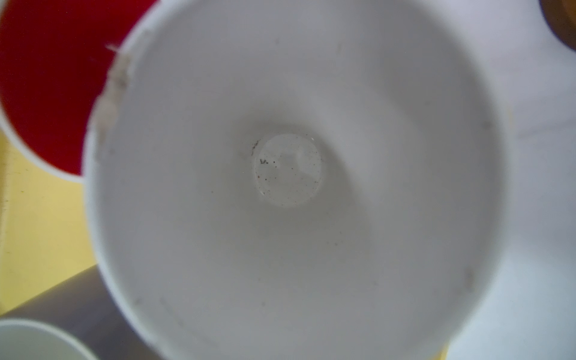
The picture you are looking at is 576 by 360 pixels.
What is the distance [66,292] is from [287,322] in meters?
0.114

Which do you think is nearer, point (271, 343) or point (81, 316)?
point (271, 343)

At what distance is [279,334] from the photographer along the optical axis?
0.061 metres

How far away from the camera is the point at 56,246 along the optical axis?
0.171 metres

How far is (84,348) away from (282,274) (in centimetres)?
8.3

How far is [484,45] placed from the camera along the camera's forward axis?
0.489 feet

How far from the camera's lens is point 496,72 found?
0.492 ft

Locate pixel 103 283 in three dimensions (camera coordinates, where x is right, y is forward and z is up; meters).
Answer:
(-0.095, 0.109, -0.057)

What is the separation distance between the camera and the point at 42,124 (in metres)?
0.091

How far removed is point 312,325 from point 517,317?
8.43 inches

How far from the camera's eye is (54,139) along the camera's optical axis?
9.3cm

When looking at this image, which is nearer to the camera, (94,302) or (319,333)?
(319,333)

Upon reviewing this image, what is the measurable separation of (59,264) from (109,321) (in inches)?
5.29

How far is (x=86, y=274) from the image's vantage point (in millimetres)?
116

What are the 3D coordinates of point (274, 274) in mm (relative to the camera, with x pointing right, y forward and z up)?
(-2, 83, -40)

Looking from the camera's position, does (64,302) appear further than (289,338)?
Yes

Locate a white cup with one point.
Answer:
(286, 187)

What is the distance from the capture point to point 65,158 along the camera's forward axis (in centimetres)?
8.9
